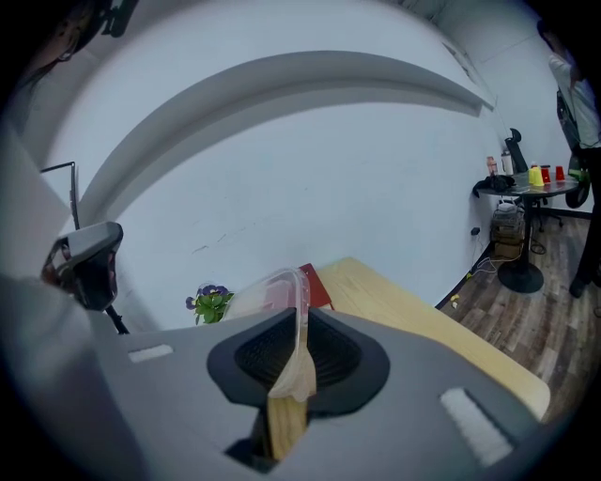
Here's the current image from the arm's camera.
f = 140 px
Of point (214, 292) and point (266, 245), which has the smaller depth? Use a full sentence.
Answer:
Between point (266, 245) and point (214, 292), the nearer to the camera turns out to be point (214, 292).
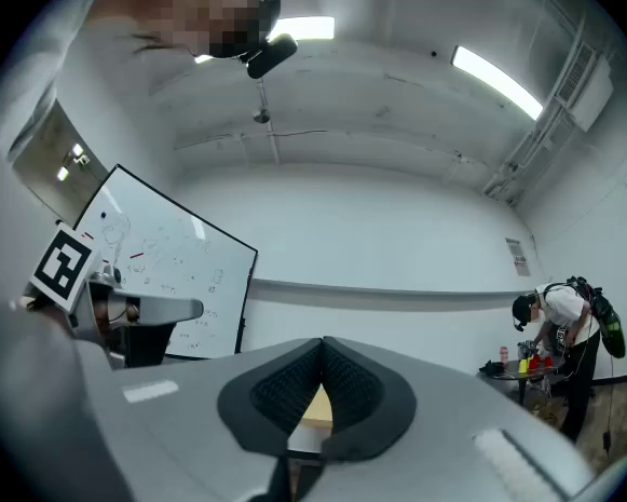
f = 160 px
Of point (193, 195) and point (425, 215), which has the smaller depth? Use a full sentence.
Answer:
Between point (425, 215) and point (193, 195), the nearer to the camera turns out to be point (425, 215).
